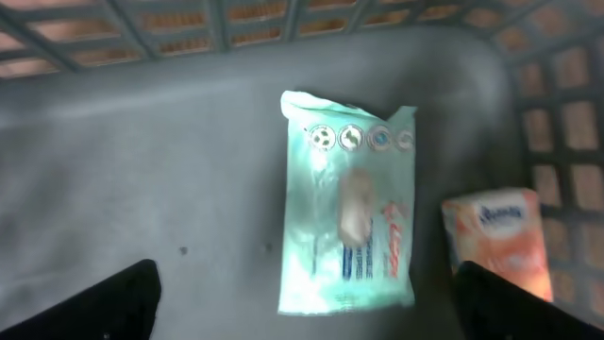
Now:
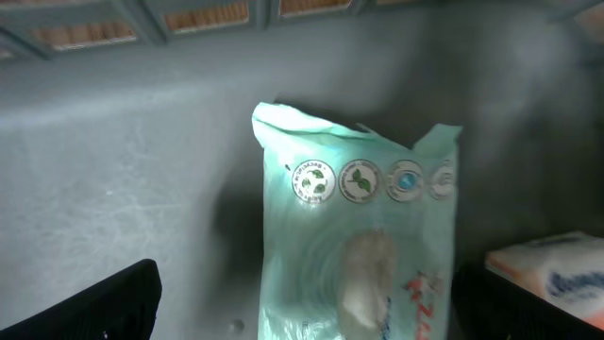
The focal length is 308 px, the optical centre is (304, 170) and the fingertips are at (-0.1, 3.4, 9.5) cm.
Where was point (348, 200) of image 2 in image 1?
[343, 149]
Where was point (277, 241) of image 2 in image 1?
[299, 177]
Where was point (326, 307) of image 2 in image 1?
[330, 224]
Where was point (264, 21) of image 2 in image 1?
[289, 38]
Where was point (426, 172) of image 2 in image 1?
[393, 133]
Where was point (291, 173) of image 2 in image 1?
[307, 133]
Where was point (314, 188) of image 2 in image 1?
[322, 142]
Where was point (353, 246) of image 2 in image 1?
[346, 179]
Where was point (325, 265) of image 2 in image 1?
[329, 194]
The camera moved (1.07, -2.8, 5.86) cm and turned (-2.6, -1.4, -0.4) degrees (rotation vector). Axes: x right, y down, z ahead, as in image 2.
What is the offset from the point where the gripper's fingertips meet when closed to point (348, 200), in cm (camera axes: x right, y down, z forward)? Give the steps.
Match in image 1: (343, 149)
Lens distortion: small
Without the rotation = (343, 149) rotated by (2.6, 1.4, 0.4) degrees = (351, 135)
Parallax in y = 135 - 200 = -65 px
Pixels from centre = 135 - 170 = -35 px
Depth = (focal length · move down - pixels from centre · move ahead) / parallax = (308 · (-2.8) - (-35) · 5.86) / (-65) = (-862.4 - (-205.1)) / (-65) = -657.3 / (-65) = 10.1 cm
Right of the camera = (x - centre x) · depth / focal length = (348 - 304) · 10.1 / 308 = 1.4 cm
Down from the camera = (y - centre y) · depth / focal length = (200 - 170) · 10.1 / 308 = 1.0 cm
From the fingertips = (right, down, depth) - fingertips = (1.4, 1.0, 10.1) - (-0.1, 3.4, 9.5) = (1.5, -2.4, 0.6) cm
Would closing now pinch that exact spot? no
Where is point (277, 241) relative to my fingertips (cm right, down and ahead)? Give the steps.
Match in image 1: (299, 177)
Lens distortion: small
Without the rotation = (299, 177) rotated by (2.6, 1.4, 0.4) degrees = (307, 163)
Parallax in y = 163 - 241 = -78 px
Pixels from centre = 163 - 170 = -7 px
Depth = (focal length · move down - pixels from centre · move ahead) / parallax = (308 · (-2.8) - (-7) · 5.86) / (-78) = (-862.4 - (-41.02)) / (-78) = -821.38 / (-78) = 10.5 cm
Right of the camera = (x - centre x) · depth / focal length = (277 - 304) · 10.5 / 308 = -0.9 cm
Down from the camera = (y - centre y) · depth / focal length = (241 - 170) · 10.5 / 308 = 2.4 cm
From the fingertips = (right, down, depth) - fingertips = (-0.9, 2.4, 10.5) - (-0.1, 3.4, 9.5) = (-0.8, -1.0, 1.0) cm
Would closing now pinch that exact spot? maybe
